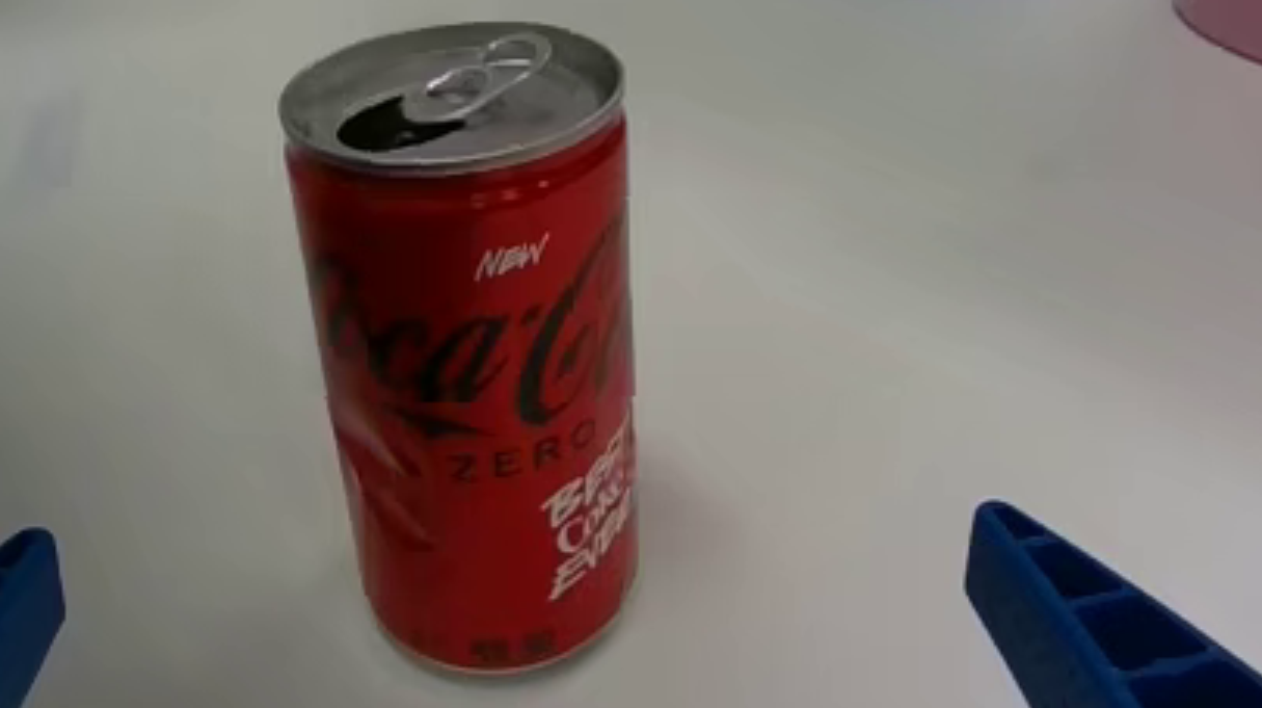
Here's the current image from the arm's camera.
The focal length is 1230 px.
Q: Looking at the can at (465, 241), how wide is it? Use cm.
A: 4.9 cm.
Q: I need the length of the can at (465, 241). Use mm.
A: 109 mm.
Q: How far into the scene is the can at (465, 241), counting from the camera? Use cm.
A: 16.7 cm.
